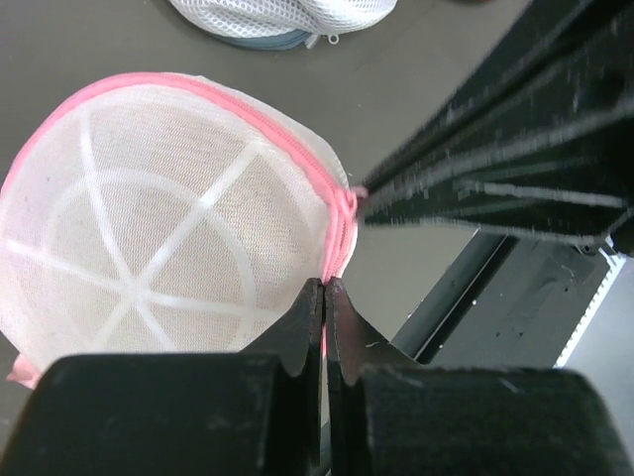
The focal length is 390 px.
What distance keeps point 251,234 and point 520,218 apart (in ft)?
0.298

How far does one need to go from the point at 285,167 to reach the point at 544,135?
76 mm

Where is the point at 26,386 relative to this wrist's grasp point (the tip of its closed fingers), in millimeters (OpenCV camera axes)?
(-174, 67, 75)

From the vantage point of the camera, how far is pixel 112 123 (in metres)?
0.135

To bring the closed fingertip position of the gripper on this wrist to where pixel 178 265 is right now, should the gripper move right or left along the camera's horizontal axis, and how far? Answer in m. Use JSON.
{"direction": "left", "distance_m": 0.052}

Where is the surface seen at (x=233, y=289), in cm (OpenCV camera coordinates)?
(-3.1, 1.8, 13.6)

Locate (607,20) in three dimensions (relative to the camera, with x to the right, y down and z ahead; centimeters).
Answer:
(5.9, -4.5, 8.0)

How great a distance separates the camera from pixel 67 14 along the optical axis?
243 millimetres

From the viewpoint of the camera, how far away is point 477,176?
0.381 feet

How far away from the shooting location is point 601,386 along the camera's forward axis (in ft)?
1.351

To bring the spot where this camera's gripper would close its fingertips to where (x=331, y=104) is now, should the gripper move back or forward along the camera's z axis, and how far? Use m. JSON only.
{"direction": "forward", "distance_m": 0.161}

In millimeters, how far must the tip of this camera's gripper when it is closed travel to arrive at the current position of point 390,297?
184

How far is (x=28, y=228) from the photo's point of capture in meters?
0.142

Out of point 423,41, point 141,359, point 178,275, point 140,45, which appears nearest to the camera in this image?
point 141,359

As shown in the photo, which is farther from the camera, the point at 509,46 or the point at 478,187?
the point at 478,187

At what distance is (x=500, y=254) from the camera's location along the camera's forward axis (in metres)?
0.372

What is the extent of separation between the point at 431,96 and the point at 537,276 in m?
0.204

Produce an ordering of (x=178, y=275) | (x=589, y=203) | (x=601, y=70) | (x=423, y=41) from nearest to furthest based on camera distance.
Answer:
(x=601, y=70) → (x=589, y=203) → (x=178, y=275) → (x=423, y=41)

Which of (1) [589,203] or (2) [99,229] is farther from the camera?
(2) [99,229]

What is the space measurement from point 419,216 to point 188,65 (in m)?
0.217

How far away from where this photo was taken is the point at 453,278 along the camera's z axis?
350mm

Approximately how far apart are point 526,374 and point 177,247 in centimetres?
12.4

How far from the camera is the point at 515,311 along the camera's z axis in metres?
0.368

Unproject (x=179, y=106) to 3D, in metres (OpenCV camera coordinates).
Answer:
(-0.049, -0.045, 0.132)

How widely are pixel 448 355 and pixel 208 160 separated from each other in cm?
28.5

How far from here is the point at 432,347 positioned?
0.336m

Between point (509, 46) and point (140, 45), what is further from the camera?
point (140, 45)
